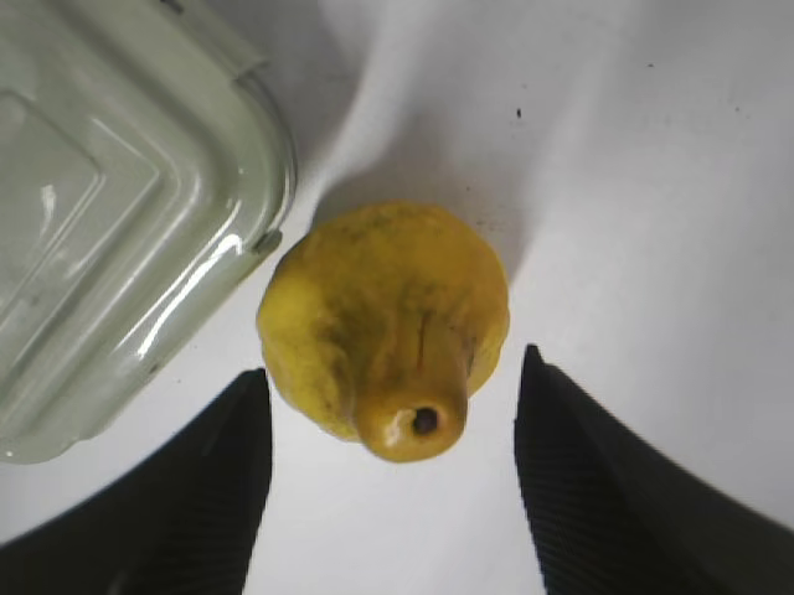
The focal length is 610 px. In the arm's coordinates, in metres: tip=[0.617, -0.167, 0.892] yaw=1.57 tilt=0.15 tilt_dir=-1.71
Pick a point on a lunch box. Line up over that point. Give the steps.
Lunch box: at (111, 211)
Going straight down, the gripper lands at: (396, 389)
Error right in the picture ≈ -0.071 m
Error up in the picture ≈ 0.028 m
Picture right, in the arm's axes = (cos(yaw), sin(yaw)) = (cos(1.57), sin(1.57)) = (0.001, 1.000)
Picture up, in the arm's axes = (-sin(yaw), cos(yaw)) = (-1.000, 0.001)
Move = error right × picture right + error up × picture up = -0.071 × (0.001, 1.000) + 0.028 × (-1.000, 0.001) = (-0.028, -0.071) m
Target = tip + move = (0.617, -0.167) + (-0.028, -0.071) = (0.589, -0.238) m
Distance to move = √((-0.028)² + (-0.071)²) = 0.076 m
Lined up before the move (within 0.02 m)? 0.076 ≥ 0.02, so no
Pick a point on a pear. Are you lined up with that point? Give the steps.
Pear: at (371, 324)
Going straight down, the gripper lands at: (396, 389)
Error right in the picture ≈ -0.009 m
Error up in the picture ≈ 0.004 m
Picture right, in the arm's axes = (cos(yaw), sin(yaw)) = (cos(1.57), sin(1.57)) = (0.001, 1.000)
Picture up, in the arm's axes = (-sin(yaw), cos(yaw)) = (-1.000, 0.001)
Move = error right × picture right + error up × picture up = -0.009 × (0.001, 1.000) + 0.004 × (-1.000, 0.001) = (-0.004, -0.009) m
Target = tip + move = (0.617, -0.167) + (-0.004, -0.009) = (0.613, -0.176) m
Distance to move = √((-0.004)² + (-0.009)²) = 0.010 m
Lined up (within 0.02 m)? 0.010 < 0.02, so yes
